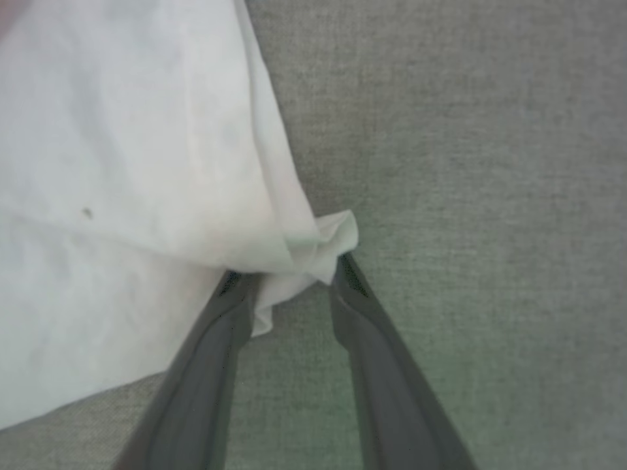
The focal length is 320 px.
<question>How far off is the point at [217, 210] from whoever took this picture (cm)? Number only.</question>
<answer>8</answer>
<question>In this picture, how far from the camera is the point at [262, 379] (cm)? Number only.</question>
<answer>10</answer>
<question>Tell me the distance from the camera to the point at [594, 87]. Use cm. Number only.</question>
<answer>10</answer>
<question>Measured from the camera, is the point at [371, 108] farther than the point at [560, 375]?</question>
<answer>nope</answer>
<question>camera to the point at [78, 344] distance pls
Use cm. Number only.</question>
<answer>9</answer>
